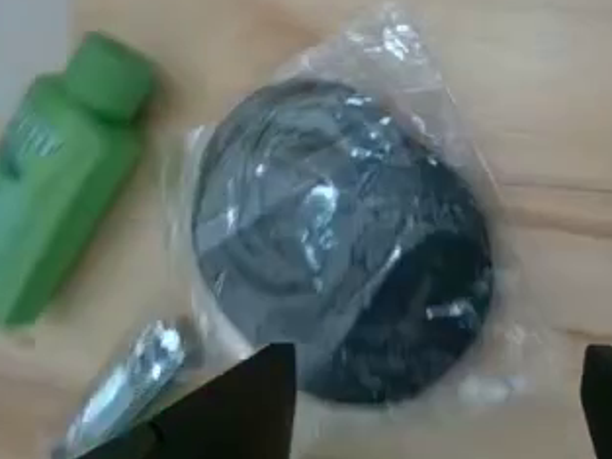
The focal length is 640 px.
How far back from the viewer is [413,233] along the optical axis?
162mm

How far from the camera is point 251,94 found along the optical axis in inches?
7.54

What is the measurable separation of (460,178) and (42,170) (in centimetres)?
12.1

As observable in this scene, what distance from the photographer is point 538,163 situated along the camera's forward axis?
154 mm

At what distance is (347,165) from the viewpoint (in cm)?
16.9

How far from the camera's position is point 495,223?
160 mm

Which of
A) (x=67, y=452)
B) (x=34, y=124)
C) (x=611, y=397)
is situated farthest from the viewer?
(x=67, y=452)

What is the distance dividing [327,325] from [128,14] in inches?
4.64

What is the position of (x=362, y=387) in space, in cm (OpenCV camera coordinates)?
(1.6, 4.3, 17.1)

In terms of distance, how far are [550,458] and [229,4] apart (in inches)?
6.14

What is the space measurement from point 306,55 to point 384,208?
0.167ft

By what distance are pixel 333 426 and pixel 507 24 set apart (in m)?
0.121

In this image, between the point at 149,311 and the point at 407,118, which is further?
the point at 149,311

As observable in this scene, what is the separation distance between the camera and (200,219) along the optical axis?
19.5cm

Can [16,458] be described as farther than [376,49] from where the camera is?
Yes

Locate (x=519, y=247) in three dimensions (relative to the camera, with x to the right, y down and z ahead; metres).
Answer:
(0.055, 0.004, 0.157)

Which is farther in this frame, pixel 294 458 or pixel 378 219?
pixel 294 458

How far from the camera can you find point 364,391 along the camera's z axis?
0.172 metres

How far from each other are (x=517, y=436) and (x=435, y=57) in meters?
0.102

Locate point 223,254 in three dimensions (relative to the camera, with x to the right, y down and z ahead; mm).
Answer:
(-23, 8, 190)

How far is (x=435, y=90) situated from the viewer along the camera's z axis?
0.166 meters

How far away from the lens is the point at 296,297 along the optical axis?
17.8cm

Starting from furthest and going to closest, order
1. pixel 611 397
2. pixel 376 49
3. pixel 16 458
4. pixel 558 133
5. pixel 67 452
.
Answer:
pixel 16 458, pixel 67 452, pixel 376 49, pixel 558 133, pixel 611 397
